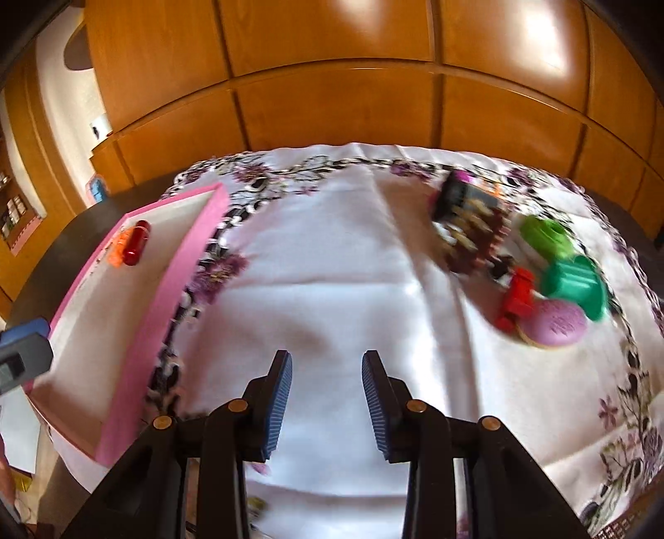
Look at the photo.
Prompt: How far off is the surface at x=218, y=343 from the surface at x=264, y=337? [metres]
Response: My estimate is 0.035 metres.

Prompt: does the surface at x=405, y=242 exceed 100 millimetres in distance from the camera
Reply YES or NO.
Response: YES

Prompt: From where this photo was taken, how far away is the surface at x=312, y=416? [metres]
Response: Estimated at 0.126 metres.

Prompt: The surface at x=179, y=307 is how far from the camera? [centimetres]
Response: Approximately 18.6 centimetres.

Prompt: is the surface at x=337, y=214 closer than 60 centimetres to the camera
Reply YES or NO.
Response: YES

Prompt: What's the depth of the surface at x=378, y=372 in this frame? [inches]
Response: Approximately 3.9 inches.

